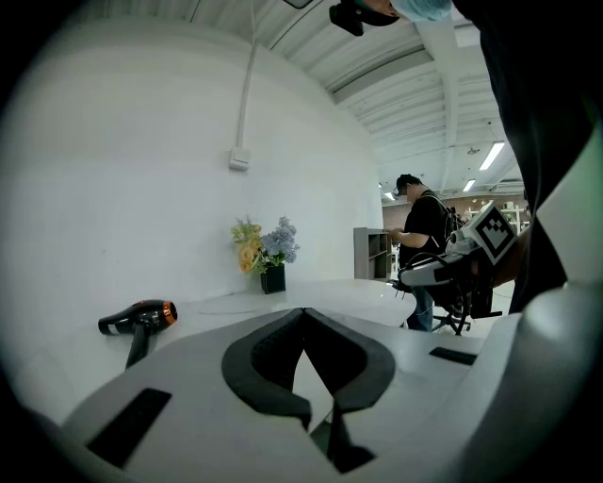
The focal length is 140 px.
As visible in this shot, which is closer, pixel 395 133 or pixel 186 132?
pixel 186 132

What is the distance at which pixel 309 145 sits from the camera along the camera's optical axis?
903 millimetres

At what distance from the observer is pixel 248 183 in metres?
0.61

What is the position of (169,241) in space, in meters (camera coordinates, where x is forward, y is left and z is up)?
(0.400, 0.473, -0.009)

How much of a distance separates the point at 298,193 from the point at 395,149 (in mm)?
2610

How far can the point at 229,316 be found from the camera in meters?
0.39

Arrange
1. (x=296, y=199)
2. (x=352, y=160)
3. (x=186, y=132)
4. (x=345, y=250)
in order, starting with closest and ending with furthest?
(x=186, y=132)
(x=296, y=199)
(x=345, y=250)
(x=352, y=160)

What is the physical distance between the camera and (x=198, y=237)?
1.553 feet

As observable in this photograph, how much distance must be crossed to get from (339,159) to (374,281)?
1.07 m

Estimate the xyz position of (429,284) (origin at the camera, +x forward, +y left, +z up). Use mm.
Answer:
(162, -189, -68)

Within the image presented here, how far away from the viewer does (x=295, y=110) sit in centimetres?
82.1

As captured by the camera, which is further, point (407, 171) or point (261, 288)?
point (407, 171)

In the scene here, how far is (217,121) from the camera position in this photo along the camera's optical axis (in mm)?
490

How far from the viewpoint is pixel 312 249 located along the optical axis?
0.89m

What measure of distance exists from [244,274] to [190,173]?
477 millimetres

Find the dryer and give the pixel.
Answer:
(137, 317)

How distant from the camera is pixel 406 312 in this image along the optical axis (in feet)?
1.11

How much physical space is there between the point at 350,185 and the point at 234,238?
119.3 centimetres
